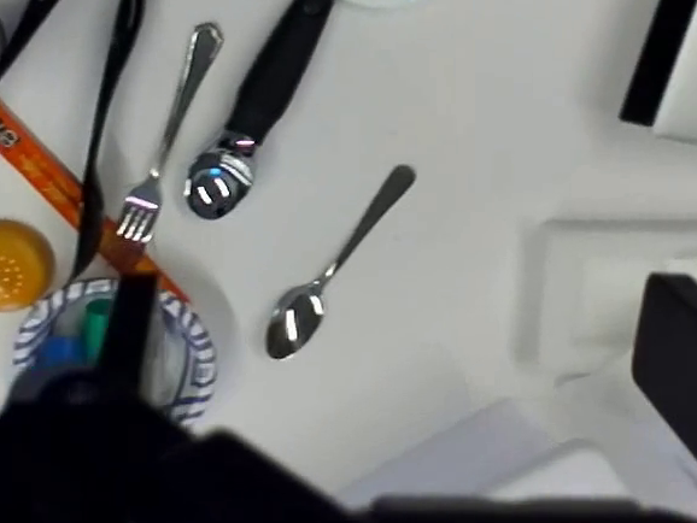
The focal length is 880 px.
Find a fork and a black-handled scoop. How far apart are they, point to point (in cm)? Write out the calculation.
Fork: at (141, 206), depth ≈ 66.2 cm
Black-handled scoop: at (221, 176), depth ≈ 63.3 cm
Gap across the image ≈ 6.4 cm
Depth gap = 66.2 − 63.3 = 2.9 cm
Distance = √(gap across the image² + depth gap²) = √(6.4² + 2.9²) = 7.0 cm
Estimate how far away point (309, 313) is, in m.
0.688
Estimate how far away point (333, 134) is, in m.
0.644
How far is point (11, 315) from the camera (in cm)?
69.1
